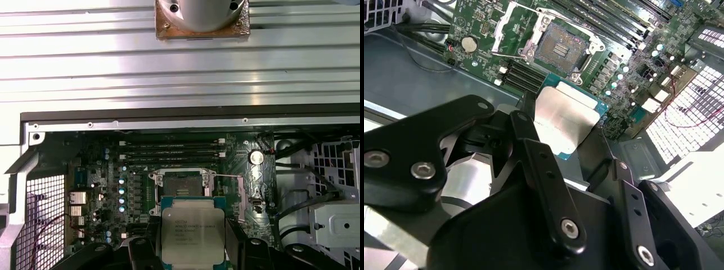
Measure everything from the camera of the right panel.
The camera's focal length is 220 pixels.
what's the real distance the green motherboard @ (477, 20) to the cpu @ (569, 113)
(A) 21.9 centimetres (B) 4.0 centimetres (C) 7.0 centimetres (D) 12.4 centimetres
(A)
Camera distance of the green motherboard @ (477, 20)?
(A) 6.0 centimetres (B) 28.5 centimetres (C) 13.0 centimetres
(B)
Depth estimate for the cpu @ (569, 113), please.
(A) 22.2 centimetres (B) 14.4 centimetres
(B)
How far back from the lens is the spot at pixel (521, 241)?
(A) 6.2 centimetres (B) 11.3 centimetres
(A)
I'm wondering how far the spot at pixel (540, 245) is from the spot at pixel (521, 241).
0.5 centimetres
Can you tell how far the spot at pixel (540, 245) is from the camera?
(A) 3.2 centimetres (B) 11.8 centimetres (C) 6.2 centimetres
(C)
